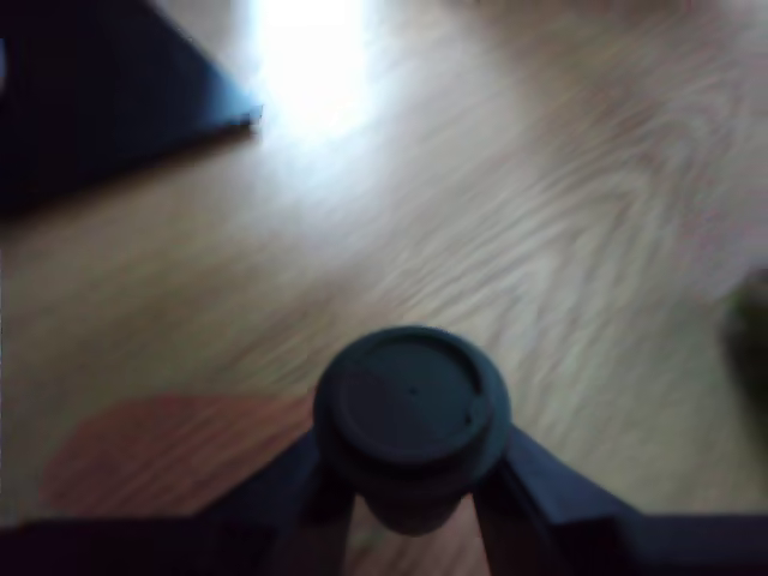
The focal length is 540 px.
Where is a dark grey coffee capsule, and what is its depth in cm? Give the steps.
Pixel: (411, 415)
Edges: (348, 346), (476, 485)
Span in pixels = sqrt((476 - 348)^2 + (485 - 346)^2) = 189 px
True span: about 3.2 cm
Distance = focal length * true span / span in pixels = 540 * 3.2 / 189 = 9.1 cm
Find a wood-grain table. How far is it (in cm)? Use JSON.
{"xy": [504, 216], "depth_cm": 22.0}
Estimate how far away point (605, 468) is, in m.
0.162
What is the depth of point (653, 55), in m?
0.313
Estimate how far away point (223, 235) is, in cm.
19.4
